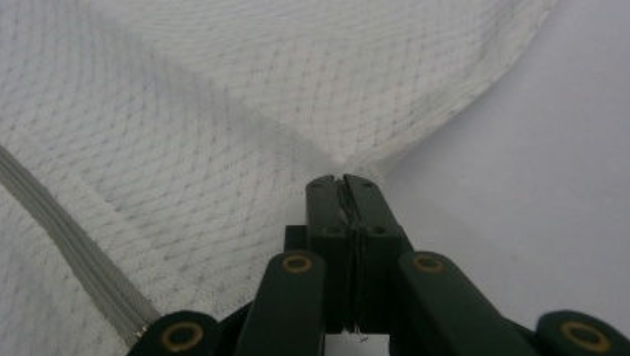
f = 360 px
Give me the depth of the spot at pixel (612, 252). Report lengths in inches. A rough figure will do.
About 5 inches.
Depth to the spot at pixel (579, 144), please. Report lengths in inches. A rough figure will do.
About 6 inches.
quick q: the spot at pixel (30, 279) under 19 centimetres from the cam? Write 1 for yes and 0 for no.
1
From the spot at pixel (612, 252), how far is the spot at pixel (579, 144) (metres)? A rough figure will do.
About 0.04 metres.
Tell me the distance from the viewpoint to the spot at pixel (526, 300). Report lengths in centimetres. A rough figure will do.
About 12 centimetres.
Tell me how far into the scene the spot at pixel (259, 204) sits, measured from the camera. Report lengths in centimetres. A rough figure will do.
About 12 centimetres.
